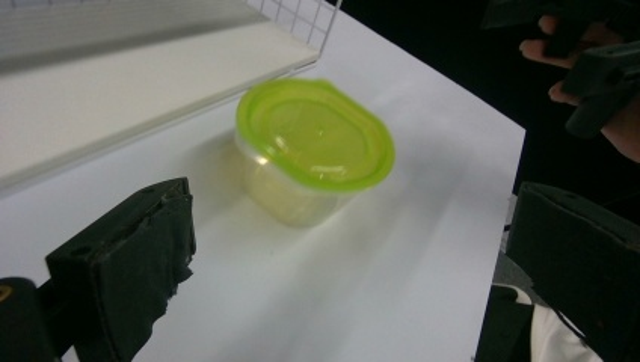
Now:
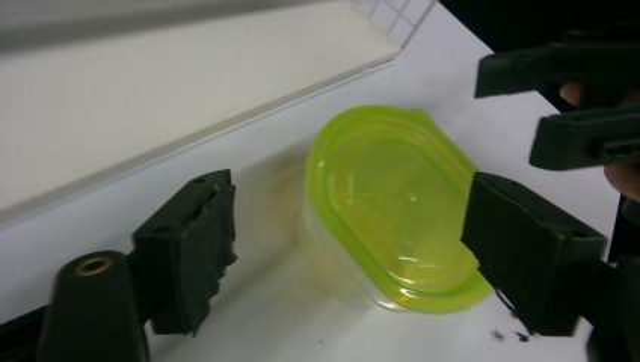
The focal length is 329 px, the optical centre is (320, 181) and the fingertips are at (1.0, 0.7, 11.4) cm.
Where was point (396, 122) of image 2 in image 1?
[303, 87]
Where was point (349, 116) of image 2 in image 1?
[260, 89]
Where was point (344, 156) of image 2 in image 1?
[263, 115]
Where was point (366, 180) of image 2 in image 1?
[283, 128]
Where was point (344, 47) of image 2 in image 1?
[271, 54]
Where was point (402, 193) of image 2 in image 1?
[312, 131]
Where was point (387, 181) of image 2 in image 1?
[298, 124]
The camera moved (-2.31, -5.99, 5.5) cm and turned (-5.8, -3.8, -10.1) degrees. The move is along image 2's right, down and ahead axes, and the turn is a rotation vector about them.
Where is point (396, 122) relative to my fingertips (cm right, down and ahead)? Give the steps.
Same point in image 1: (303, 87)
Lens distortion: small
Corrected for the turn = (303, 87) rotated by (5.8, 3.8, 10.1) degrees = (345, 50)
Disparity in y = 50 - 122 = -72 px
Pixels from centre = 50 - 181 = -131 px
Depth = (focal length * move down - pixels from centre * move ahead) / disparity = (329 * (-5.99) - (-131) * 5.5) / (-72) = (-1970.71 - (-720.5)) / (-72) = -1250.21 / (-72) = 17.4 cm
Right of the camera = (x - centre x) * depth / focal length = (396 - 320) * 17.4 / 329 = 4.0 cm
Down from the camera = (y - centre y) * depth / focal length = (122 - 181) * 17.4 / 329 = -3.1 cm
Offset = (right, down, depth) - fingertips = (4.0, -3.1, 17.4) - (1.0, 0.7, 11.4) = (3.0, -3.8, 6.0) cm
Between the fingers? no
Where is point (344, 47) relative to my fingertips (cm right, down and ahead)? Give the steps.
Same point in image 1: (271, 54)
Lens distortion: small
Corrected for the turn = (271, 54) rotated by (5.8, 3.8, 10.1) degrees = (318, 10)
Disparity in y = 10 - 47 = -37 px
Pixels from centre = 10 - 181 = -171 px
Depth = (focal length * move down - pixels from centre * move ahead) / disparity = (329 * (-5.99) - (-171) * 5.5) / (-37) = (-1970.71 - (-940.5)) / (-37) = -1030.21 / (-37) = 27.8 cm
Right of the camera = (x - centre x) * depth / focal length = (344 - 320) * 27.8 / 329 = 2.0 cm
Down from the camera = (y - centre y) * depth / focal length = (47 - 181) * 27.8 / 329 = -11.3 cm
Offset = (right, down, depth) - fingertips = (2.0, -11.3, 27.8) - (1.0, 0.7, 11.4) = (1.0, -12.0, 16.4) cm
Between the fingers? no
